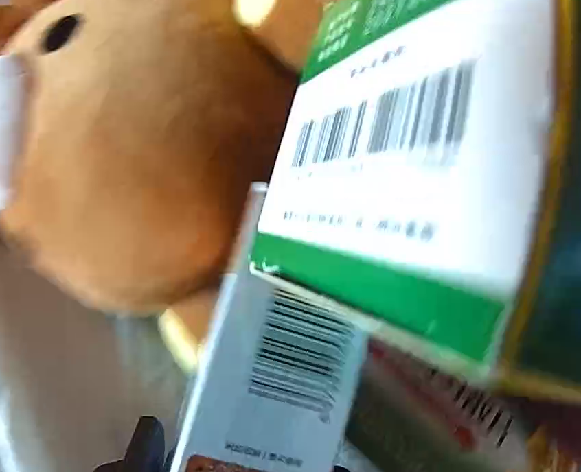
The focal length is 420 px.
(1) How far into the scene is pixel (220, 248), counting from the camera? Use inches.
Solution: 4.4 inches.
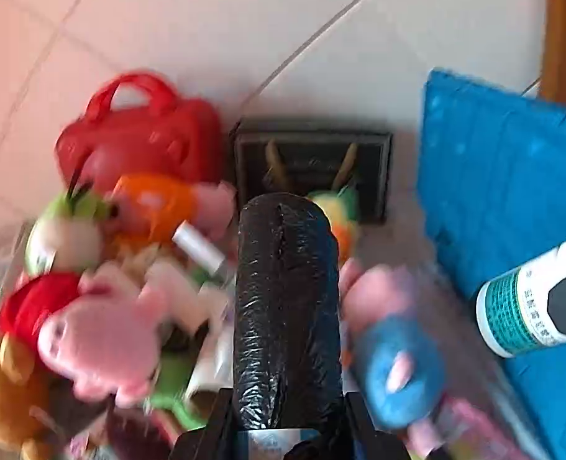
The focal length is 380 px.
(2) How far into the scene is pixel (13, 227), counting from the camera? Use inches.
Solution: 30.0 inches.
